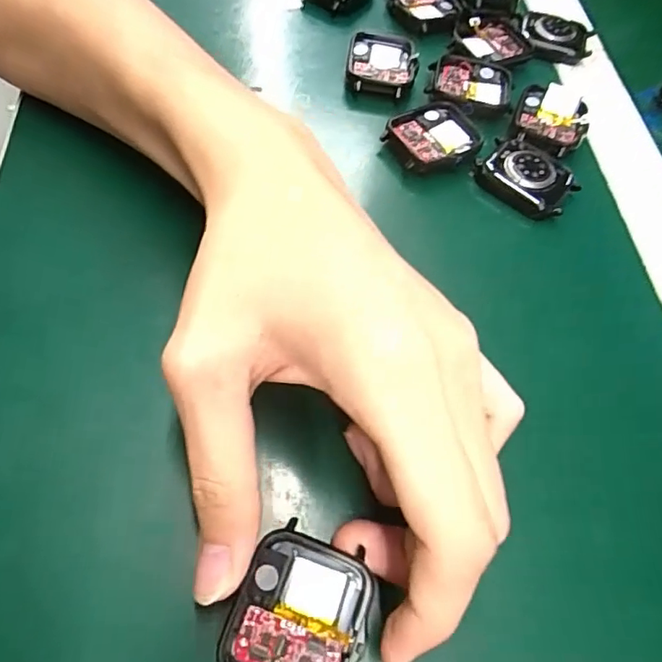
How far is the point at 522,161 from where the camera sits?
259mm

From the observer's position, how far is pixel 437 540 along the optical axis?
12.7 cm

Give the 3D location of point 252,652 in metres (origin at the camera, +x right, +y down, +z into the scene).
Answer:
(-0.023, 0.093, 0.152)

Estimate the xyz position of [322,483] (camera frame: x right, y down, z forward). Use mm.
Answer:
(-3, 56, 192)

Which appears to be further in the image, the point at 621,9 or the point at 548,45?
the point at 621,9

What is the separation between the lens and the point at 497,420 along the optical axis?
0.181 meters

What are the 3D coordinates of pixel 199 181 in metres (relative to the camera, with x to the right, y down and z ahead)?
(-0.045, -0.051, 0.178)

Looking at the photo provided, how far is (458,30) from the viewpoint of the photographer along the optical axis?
12.31 inches

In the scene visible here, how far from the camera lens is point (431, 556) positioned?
0.128 meters

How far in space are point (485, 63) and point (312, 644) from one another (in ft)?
0.979

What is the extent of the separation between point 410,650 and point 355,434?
0.211 feet

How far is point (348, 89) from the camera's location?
11.22 inches

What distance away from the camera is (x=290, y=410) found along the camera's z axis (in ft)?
0.617

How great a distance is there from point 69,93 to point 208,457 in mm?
175

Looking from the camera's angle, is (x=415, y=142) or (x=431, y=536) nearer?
(x=431, y=536)

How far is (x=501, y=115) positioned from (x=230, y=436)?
0.771 ft

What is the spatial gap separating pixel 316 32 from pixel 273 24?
0.087 ft

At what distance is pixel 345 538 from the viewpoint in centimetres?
16.6

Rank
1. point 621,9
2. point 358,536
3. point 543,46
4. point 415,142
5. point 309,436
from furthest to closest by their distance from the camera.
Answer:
point 621,9
point 543,46
point 415,142
point 309,436
point 358,536

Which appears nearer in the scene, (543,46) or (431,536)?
(431,536)

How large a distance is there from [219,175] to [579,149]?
0.202 meters

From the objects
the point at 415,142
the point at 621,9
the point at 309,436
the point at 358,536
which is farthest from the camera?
the point at 621,9

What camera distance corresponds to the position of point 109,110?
0.208 metres
